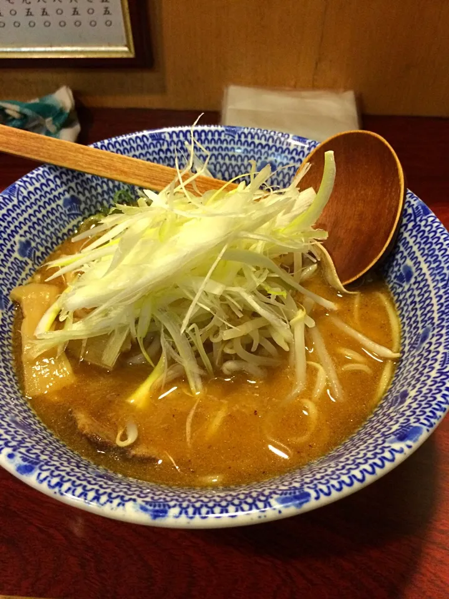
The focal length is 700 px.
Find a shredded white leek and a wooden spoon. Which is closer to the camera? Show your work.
Shredded white leek: at (196, 276), depth ≈ 28.4 cm
Wooden spoon: at (358, 199), depth ≈ 33.1 cm
Comparison: 28.4 < 33.1
Answer: shredded white leek
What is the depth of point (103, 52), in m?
0.422
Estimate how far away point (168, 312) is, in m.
0.290
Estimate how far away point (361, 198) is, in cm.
33.0
